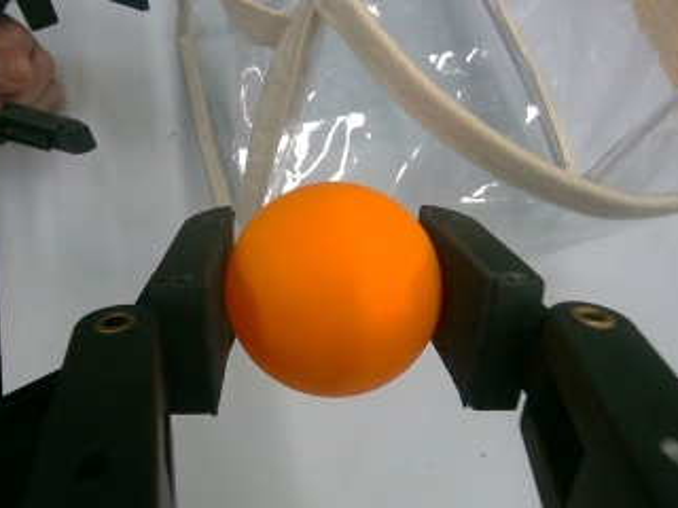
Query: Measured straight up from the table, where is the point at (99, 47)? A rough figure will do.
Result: 0 centimeters
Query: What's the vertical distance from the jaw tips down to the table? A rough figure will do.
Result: 19 centimeters
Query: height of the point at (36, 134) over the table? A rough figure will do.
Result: 10 centimeters
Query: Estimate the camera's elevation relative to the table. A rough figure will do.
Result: 30 centimeters
